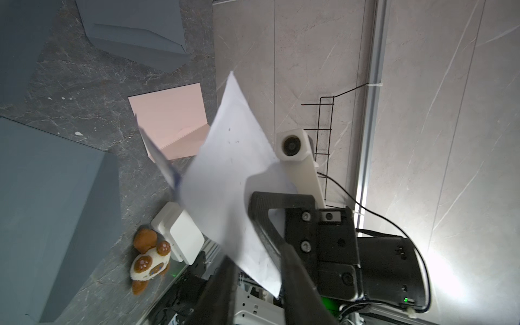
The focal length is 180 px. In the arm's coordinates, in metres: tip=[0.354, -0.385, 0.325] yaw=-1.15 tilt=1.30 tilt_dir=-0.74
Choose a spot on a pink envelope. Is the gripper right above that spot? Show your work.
Pink envelope: at (170, 113)
Spot straight below the gripper: (255, 257)
Error right in the picture ≈ 0.259 m, after correcting for the viewing angle (in raw pixels, the point is left of the landing spot)
Error up in the picture ≈ 0.119 m
Picture right, in the arm's axes = (cos(yaw), sin(yaw)) = (cos(-1.15), sin(-1.15)) = (0.408, -0.913)
Picture up, in the arm's axes = (-sin(yaw), cos(yaw)) = (0.913, 0.408)
Move = error right × picture right + error up × picture up = 0.259 × (0.408, -0.913) + 0.119 × (0.913, 0.408) = (0.214, -0.188) m
Target = tip + move = (0.354, -0.385) + (0.214, -0.188) = (0.568, -0.573) m
Length of the move = √(0.214² + (-0.188)²) = 0.285 m
Lined up (within 0.02 m)? 0.285 ≥ 0.02, so no
